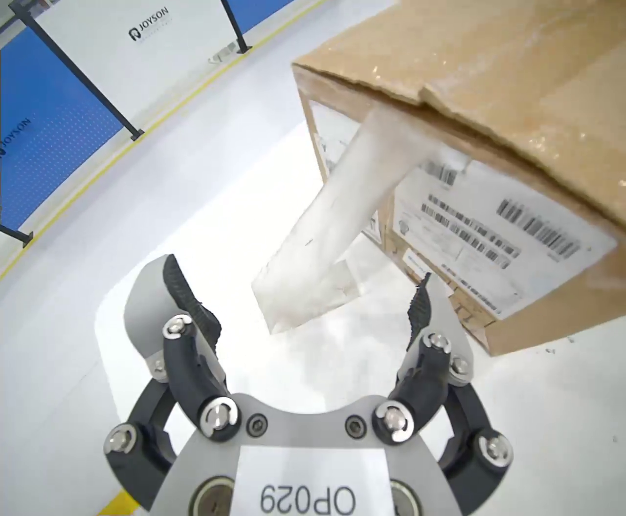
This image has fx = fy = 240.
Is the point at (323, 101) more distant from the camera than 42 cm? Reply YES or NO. NO
